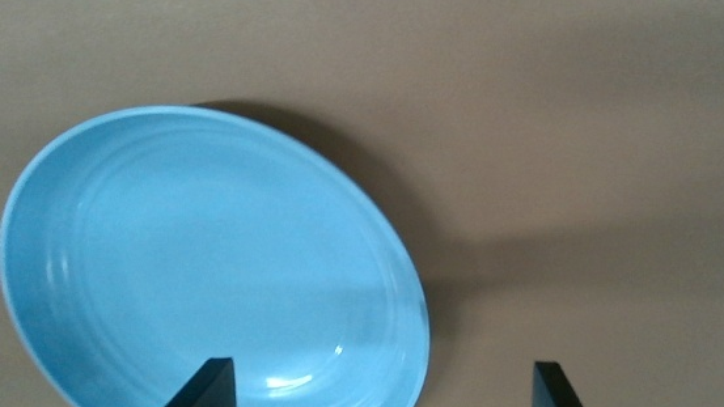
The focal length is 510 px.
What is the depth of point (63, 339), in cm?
25.0
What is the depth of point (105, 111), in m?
0.221
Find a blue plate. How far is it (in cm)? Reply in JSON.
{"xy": [195, 280], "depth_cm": 24.1}
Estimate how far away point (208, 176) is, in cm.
21.9
